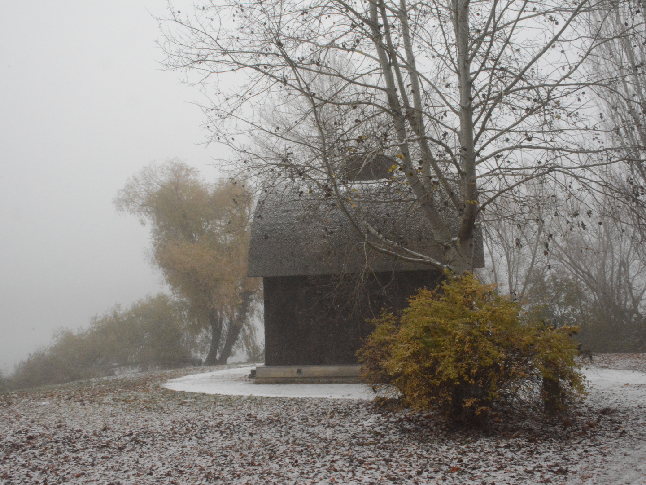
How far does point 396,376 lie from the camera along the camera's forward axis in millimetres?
6328

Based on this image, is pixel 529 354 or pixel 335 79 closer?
pixel 529 354

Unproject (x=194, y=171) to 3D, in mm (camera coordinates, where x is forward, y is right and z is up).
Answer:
(23457, -6417, 3538)

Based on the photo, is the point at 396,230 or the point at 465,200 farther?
the point at 396,230

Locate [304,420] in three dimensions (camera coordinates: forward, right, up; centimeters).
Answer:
(651, -25, -248)

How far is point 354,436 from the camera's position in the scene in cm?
548

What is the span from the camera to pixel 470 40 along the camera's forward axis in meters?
7.10

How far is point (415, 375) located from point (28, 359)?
19.8 meters

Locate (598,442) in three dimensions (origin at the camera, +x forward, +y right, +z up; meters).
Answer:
(4.70, 2.80, -2.03)

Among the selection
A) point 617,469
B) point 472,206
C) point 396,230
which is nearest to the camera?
point 617,469

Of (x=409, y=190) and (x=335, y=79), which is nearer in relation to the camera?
(x=409, y=190)

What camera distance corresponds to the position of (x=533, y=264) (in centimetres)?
2014

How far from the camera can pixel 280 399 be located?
28.3 ft

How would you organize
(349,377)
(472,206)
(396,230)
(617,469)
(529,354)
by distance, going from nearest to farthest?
(617,469) < (529,354) < (472,206) < (396,230) < (349,377)

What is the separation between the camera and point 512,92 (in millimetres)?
6553

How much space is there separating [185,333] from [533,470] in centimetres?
2080

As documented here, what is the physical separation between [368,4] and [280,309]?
6996 mm

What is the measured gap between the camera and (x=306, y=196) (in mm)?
9419

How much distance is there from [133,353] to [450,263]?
18.9 meters

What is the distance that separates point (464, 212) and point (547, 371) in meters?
2.63

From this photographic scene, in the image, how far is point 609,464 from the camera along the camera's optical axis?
161 inches

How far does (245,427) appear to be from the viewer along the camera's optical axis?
20.5ft

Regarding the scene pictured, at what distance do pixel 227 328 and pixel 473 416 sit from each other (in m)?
20.1
